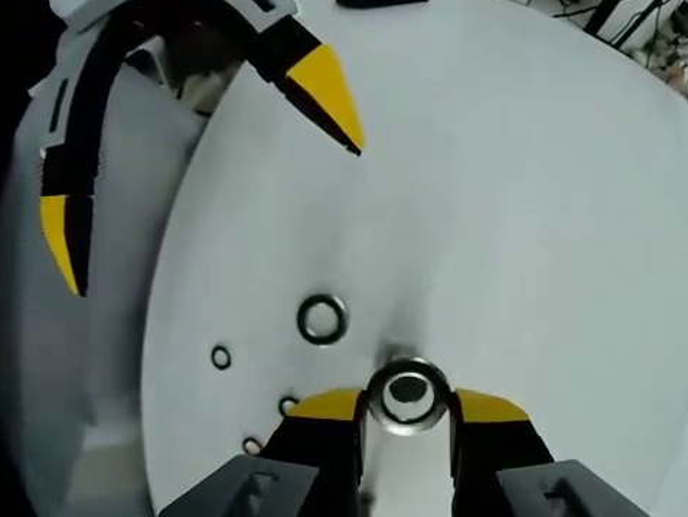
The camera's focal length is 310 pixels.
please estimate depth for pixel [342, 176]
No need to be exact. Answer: About 224 mm.
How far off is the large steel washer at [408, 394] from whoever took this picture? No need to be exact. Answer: About 126 mm.
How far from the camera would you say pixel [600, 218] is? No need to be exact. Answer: About 193 mm.
